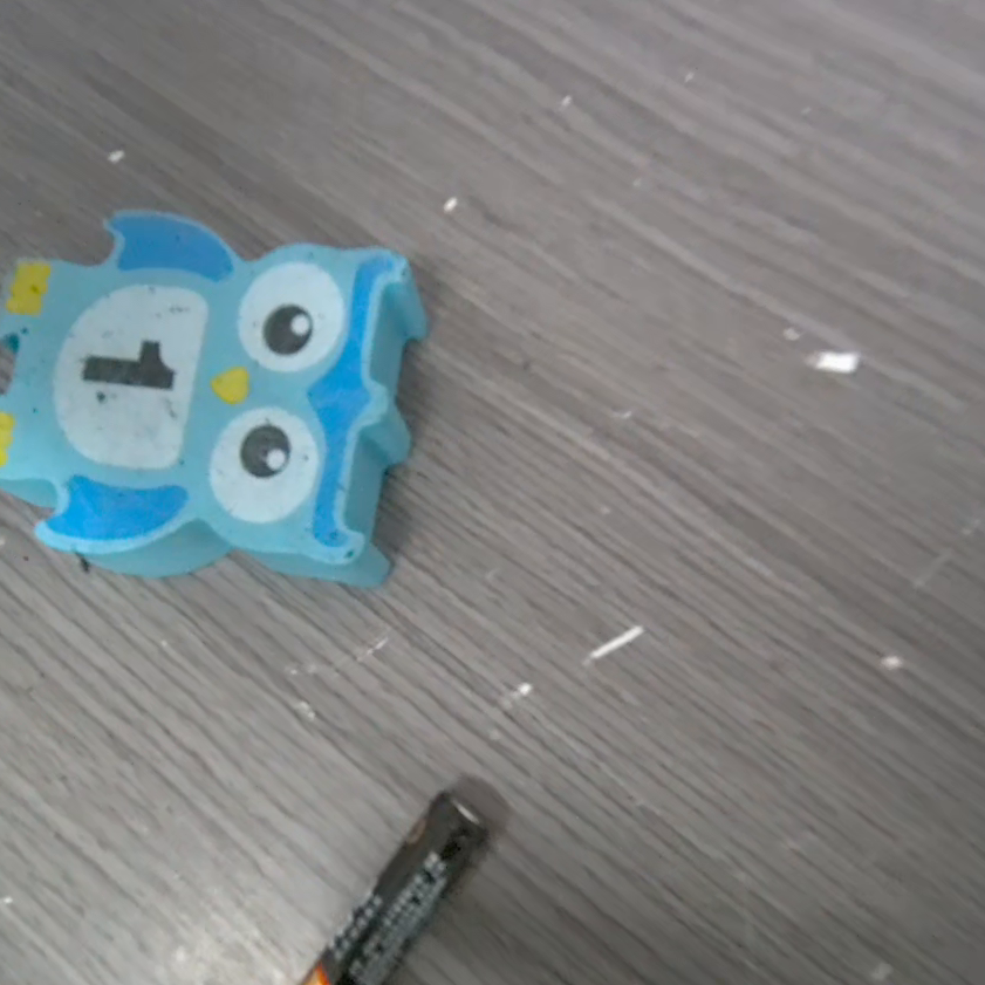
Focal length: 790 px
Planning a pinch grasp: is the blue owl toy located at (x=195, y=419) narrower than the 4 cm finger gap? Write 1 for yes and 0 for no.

0

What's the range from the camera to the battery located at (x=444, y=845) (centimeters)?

12.0 cm.

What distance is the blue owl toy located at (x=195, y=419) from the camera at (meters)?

0.125 m.

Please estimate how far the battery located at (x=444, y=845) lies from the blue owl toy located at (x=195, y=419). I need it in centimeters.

7.3 cm.

